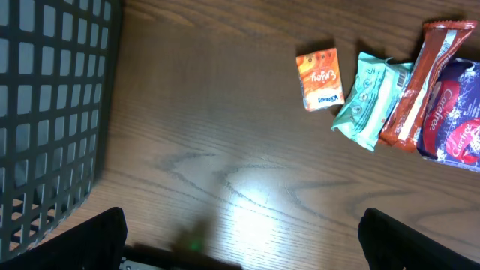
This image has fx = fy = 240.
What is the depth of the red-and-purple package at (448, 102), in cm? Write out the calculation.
True size ≈ 12.7 cm
Edges: (448, 63), (448, 164)
Size in the image = 164 − 63 = 101 px
Depth = focal length × true size / size in the image = 240 × 12.7 / 101 = 30.2 cm
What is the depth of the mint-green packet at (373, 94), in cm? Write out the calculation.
True size ≈ 11.3 cm
Edges: (355, 141), (387, 59)
Size in the image = √((387 − 355)² + (141 − 59)²) = 88 px
Depth = focal length × true size / size in the image = 240 × 11.3 / 88 = 30.8 cm
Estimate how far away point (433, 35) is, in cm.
30.7
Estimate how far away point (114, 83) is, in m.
0.379
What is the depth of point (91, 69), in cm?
30.4
